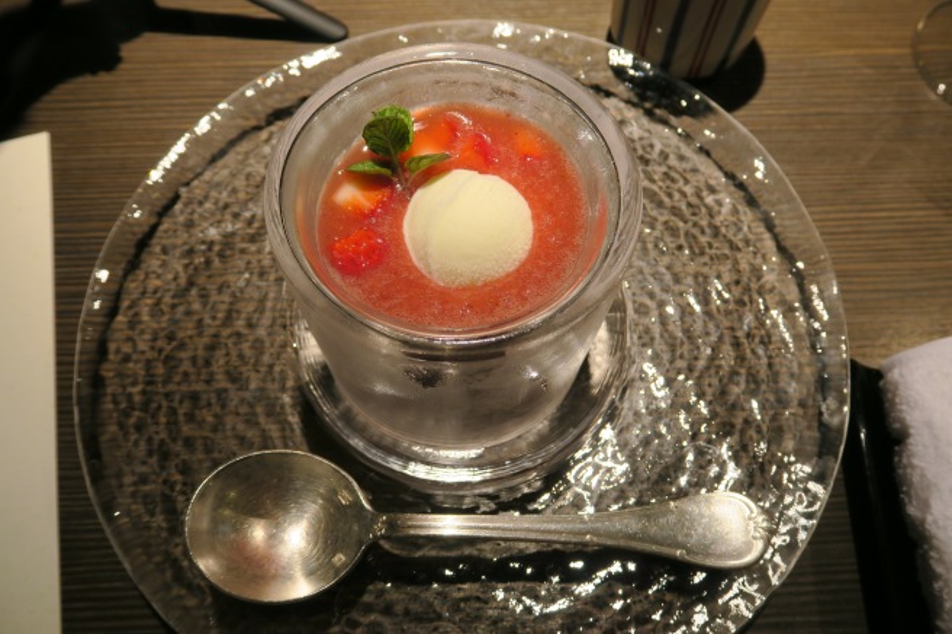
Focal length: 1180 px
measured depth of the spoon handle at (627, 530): 293 mm
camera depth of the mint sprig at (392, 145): 292 mm
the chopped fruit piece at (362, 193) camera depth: 304 mm
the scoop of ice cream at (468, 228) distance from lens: 288 mm
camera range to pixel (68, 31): 389 mm
